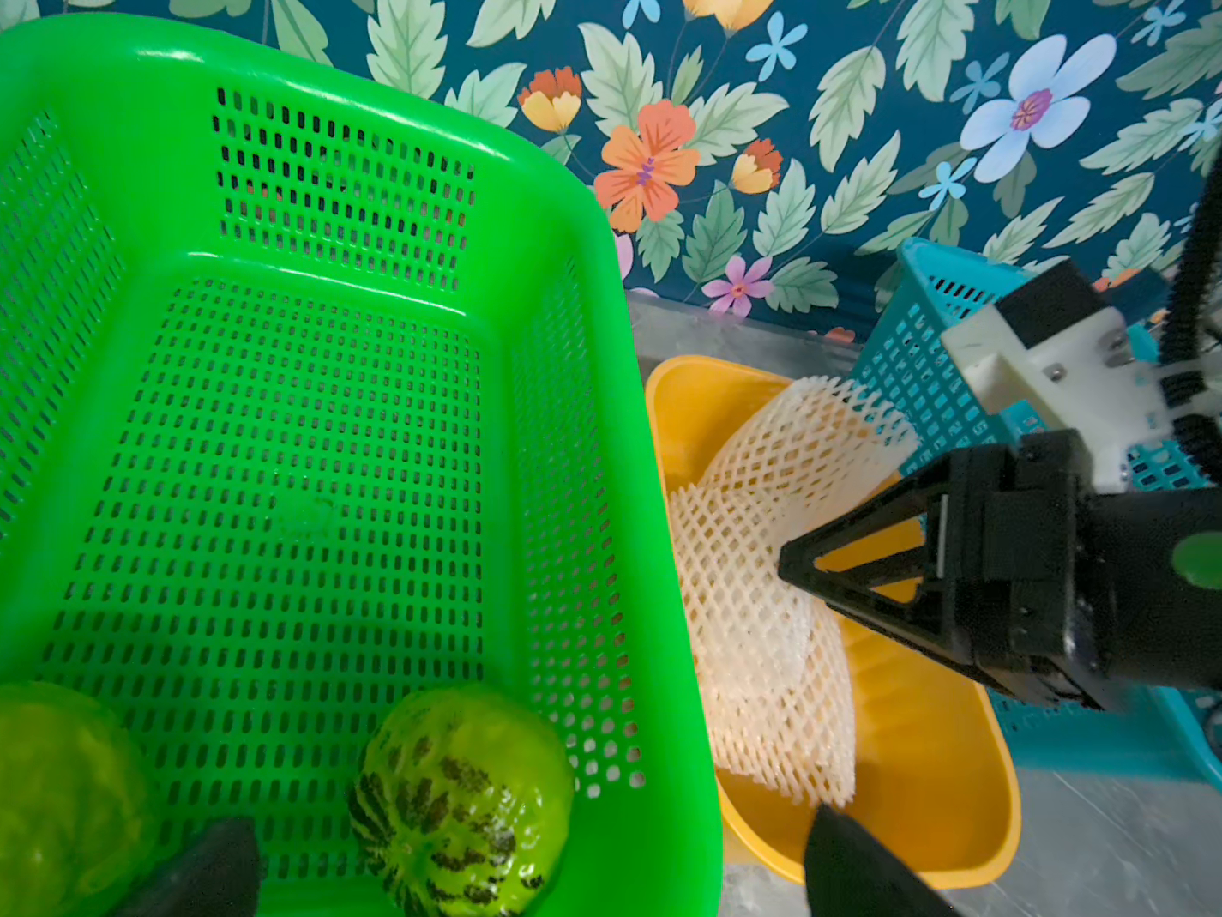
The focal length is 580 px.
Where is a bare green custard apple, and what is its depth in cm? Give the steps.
Pixel: (459, 802)
Edges: (367, 747), (552, 872)
Size in pixels = √((552 − 367)² + (872 − 747)²) = 223 px
Physical size ≈ 6.7 cm
Distance = focal length × physical size / size in pixels = 580 × 6.7 / 223 = 17.4 cm
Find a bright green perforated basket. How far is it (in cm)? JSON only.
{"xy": [201, 437], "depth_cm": 27.2}
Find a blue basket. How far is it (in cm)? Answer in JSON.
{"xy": [1145, 726], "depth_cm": 25.8}
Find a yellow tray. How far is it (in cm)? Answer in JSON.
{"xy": [939, 799], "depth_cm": 26.6}
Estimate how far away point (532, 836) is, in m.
0.170
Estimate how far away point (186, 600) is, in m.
0.236
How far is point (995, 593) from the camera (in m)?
0.172
